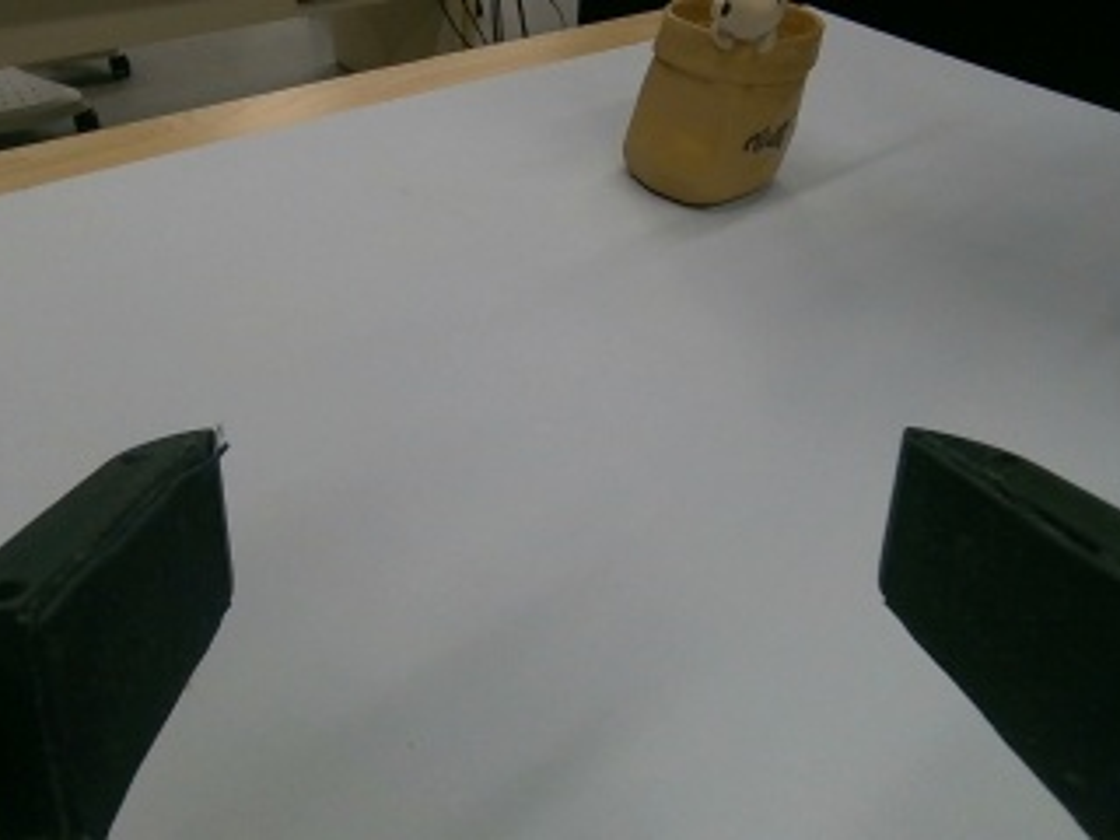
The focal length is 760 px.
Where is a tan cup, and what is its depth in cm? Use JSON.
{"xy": [715, 113], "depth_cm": 34.1}
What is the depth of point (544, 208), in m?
0.37
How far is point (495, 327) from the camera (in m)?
0.30
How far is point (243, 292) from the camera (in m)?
0.31
